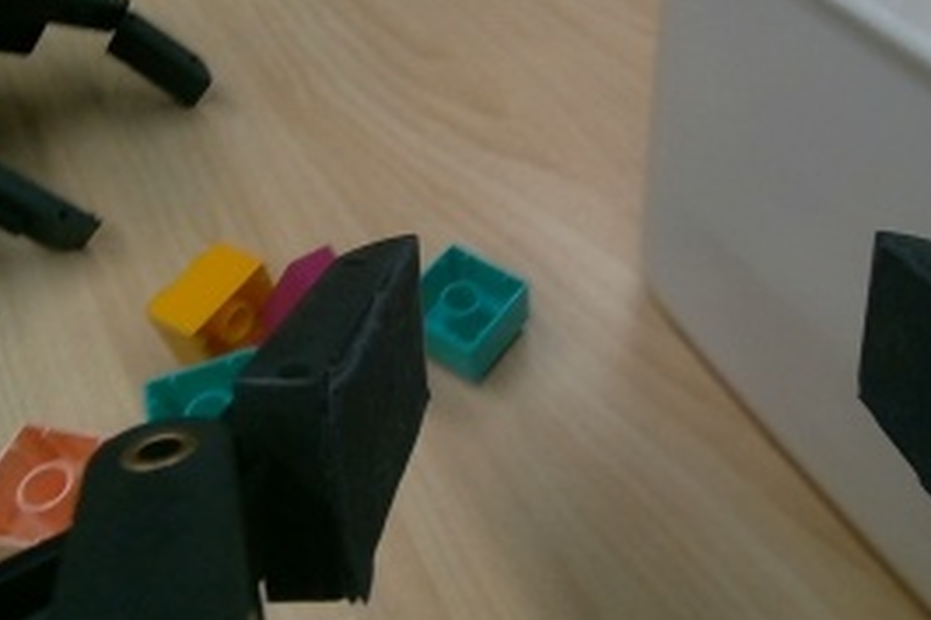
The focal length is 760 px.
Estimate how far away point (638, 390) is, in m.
0.25
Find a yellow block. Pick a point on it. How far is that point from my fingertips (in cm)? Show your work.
Where the fingertips would meet: at (639, 275), depth ~ 11.2 cm
Yellow block: at (208, 306), depth ~ 22.7 cm
Ahead = object depth - fingertip depth = 22.7 - 11.2 = 11.5 cm
Right of the fingertips ~ -12.0 cm
Down from the fingertips ~ 1.6 cm
Total distance = sqrt(ahead**2 + right**2 + down**2) = sqrt(11.5**2 + (-12.0)**2 + 1.6**2) = 16.7 cm
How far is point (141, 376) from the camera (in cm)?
24.4
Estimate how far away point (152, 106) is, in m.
0.33
